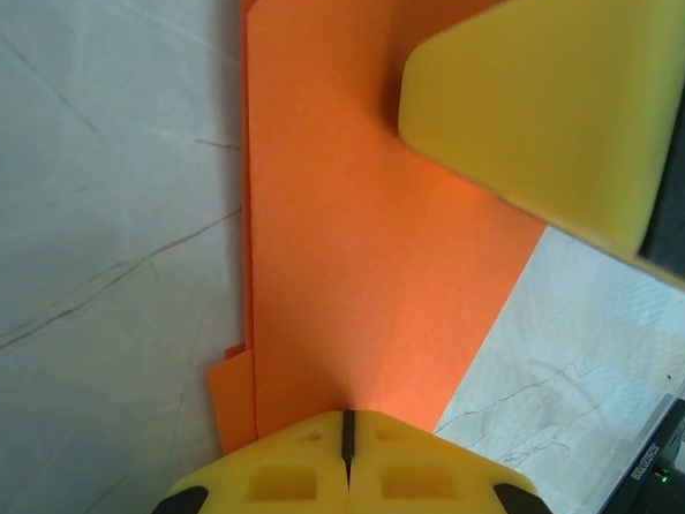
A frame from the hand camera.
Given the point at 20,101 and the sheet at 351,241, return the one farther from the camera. the sheet at 351,241
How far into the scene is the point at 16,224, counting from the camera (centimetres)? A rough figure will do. 5cm
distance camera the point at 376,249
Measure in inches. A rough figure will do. 3in
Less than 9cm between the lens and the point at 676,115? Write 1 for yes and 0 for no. 1
